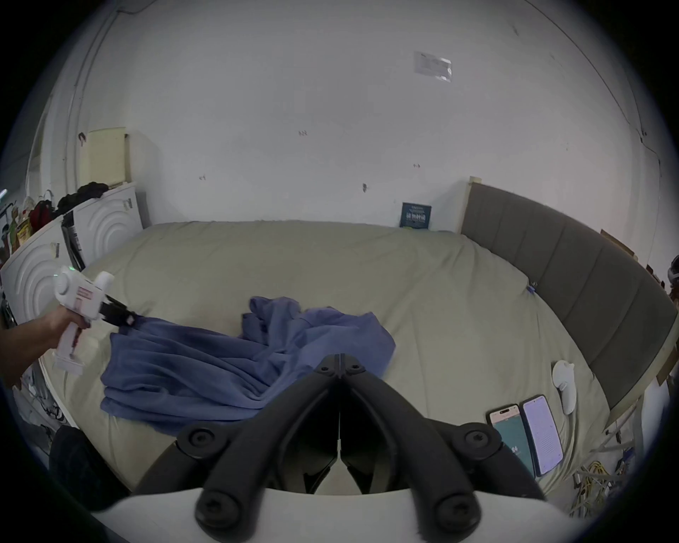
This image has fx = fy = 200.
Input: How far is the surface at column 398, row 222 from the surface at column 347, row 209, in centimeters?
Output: I get 30.2 cm.
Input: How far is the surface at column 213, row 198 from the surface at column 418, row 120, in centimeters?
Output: I get 126.3 cm.
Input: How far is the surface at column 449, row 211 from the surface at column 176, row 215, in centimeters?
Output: I get 180.3 cm.
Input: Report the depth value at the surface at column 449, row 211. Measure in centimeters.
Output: About 105.0 cm.
